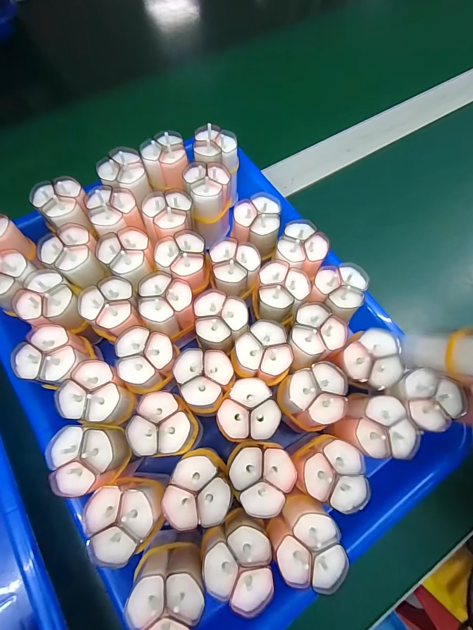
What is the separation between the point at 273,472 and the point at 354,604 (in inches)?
4.46

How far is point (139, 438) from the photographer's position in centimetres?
17.1

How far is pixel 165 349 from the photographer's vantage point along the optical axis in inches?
7.51

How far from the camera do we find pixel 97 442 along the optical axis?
0.168 m

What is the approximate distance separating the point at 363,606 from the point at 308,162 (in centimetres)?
36.4

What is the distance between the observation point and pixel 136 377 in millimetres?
184

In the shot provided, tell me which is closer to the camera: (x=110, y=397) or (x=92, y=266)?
(x=110, y=397)

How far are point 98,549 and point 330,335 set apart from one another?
166 millimetres

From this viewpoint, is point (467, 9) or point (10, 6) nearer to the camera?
point (10, 6)

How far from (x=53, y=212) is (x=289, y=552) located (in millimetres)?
250

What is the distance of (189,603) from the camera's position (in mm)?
148

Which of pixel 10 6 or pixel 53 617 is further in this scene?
pixel 10 6

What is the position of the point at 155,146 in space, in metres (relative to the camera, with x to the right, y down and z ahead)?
(-0.060, -0.125, 0.234)

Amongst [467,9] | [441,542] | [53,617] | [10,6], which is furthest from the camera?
[467,9]

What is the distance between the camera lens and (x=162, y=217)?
218 millimetres

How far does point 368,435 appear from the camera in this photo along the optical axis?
6.95 inches

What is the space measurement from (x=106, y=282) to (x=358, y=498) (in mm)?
191

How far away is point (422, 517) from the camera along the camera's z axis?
226mm

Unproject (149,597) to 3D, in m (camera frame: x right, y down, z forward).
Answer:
(-0.041, 0.133, 0.148)

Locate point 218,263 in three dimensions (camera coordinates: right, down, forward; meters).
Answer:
(-0.012, -0.034, 0.208)

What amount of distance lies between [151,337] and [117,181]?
0.394 ft

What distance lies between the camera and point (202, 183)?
228 millimetres

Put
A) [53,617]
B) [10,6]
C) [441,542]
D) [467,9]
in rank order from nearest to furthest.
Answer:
[53,617]
[441,542]
[10,6]
[467,9]
